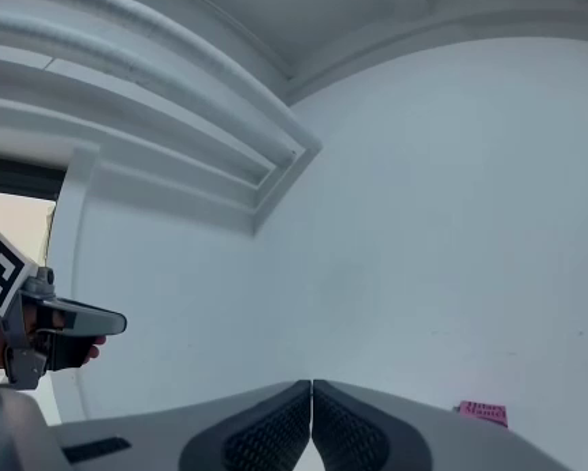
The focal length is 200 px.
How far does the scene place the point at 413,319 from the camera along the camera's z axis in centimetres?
66.6

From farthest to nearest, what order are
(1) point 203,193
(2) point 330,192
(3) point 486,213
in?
(1) point 203,193 > (2) point 330,192 > (3) point 486,213

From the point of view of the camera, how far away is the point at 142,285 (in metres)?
0.818

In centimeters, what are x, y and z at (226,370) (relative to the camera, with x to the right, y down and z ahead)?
(-40.6, 76.4, 100.0)

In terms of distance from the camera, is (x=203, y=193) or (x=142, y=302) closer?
(x=142, y=302)

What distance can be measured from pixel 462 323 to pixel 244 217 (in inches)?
51.54

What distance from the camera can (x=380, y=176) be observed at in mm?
903

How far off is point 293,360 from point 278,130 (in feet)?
4.320

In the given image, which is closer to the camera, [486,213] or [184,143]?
[486,213]

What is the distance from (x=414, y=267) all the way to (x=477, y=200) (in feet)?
1.175

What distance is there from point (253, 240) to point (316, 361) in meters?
0.849

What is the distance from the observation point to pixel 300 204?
1.175m

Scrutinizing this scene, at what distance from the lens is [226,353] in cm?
103.5

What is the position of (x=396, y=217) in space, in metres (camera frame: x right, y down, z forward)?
(0.428, -0.088, 0.811)

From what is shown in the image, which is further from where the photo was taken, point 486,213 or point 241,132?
point 241,132

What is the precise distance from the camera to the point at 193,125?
103.1 centimetres

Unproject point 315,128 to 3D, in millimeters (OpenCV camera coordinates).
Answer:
(123, -673, 1251)

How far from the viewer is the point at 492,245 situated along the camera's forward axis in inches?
21.73

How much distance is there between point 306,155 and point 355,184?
412mm

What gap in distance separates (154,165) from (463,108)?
1497mm

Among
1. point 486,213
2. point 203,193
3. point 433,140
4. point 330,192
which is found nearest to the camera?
point 486,213

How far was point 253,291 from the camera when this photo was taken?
4.140 feet

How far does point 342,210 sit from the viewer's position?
99.0 cm
